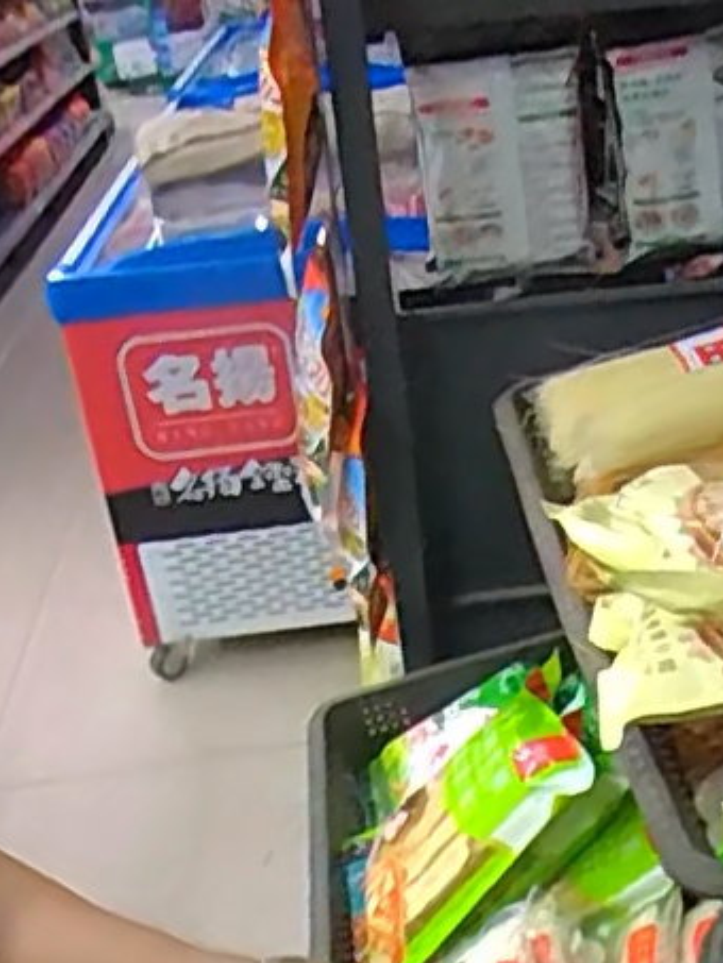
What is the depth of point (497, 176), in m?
1.03
